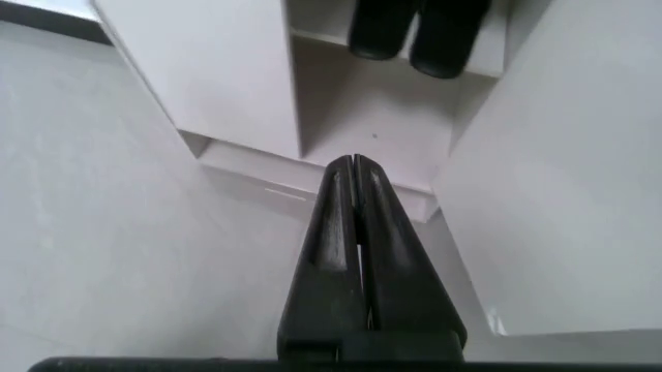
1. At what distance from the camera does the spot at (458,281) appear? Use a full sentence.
Relative to the camera, the spot at (458,281) sits at a depth of 66.4 cm.
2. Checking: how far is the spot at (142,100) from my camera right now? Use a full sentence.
The camera is separated from the spot at (142,100) by 88.9 cm.
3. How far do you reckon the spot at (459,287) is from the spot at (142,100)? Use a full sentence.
The direct distance between the spot at (459,287) and the spot at (142,100) works out to 89.2 cm.
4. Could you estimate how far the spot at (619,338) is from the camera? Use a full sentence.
The spot at (619,338) has a depth from the camera of 59.1 cm.
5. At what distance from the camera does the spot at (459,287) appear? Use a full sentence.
The camera's distance to the spot at (459,287) comes out to 66.0 cm.
